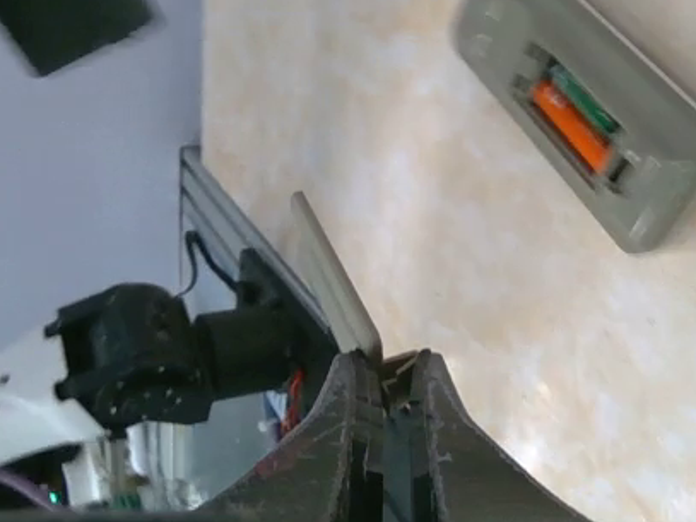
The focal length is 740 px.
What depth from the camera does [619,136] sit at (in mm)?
223

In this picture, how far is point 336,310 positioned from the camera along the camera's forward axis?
154mm

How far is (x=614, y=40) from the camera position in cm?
23.3

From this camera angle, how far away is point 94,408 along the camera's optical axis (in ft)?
1.506

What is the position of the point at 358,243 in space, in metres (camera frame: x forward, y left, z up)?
(0.444, -0.007, 0.010)

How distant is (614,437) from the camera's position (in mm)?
269

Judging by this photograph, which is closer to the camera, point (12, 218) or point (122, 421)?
point (122, 421)

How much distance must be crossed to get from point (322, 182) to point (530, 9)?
0.798ft

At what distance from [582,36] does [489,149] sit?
0.281 ft

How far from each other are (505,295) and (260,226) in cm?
31.0

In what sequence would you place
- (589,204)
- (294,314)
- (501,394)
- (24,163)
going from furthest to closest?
(24,163)
(294,314)
(501,394)
(589,204)

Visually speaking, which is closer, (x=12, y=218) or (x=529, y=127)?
(x=529, y=127)

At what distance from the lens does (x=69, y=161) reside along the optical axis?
73.2 centimetres

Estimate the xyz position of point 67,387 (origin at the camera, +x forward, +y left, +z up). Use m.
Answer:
(0.458, 0.166, -0.076)

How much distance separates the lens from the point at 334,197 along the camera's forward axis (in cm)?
46.6

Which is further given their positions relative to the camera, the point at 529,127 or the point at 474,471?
the point at 529,127

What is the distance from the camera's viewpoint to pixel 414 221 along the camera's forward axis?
383mm

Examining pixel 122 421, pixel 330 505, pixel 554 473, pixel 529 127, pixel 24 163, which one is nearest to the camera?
pixel 330 505

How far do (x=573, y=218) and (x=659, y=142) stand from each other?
0.222ft

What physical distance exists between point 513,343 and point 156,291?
0.885ft

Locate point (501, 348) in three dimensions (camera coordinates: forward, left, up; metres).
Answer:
(0.327, -0.069, -0.039)

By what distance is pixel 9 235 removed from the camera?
0.740 metres

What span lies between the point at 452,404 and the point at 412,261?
27.9cm
